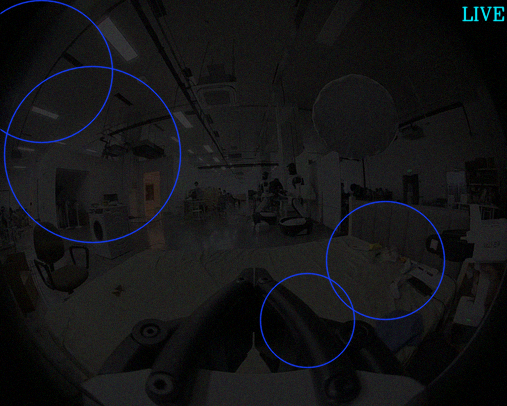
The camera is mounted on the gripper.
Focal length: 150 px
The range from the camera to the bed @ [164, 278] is 2.3 feet.
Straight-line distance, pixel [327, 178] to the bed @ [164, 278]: 11.6 feet.
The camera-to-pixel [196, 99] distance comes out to 9.4 feet.
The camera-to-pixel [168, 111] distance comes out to 17.1 feet.
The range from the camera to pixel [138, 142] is 16.6 feet.
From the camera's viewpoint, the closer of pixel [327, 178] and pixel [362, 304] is pixel [362, 304].
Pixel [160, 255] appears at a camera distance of 3.3 feet.
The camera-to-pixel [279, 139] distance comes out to 20.6 feet.
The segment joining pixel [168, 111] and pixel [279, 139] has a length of 17.3 feet.
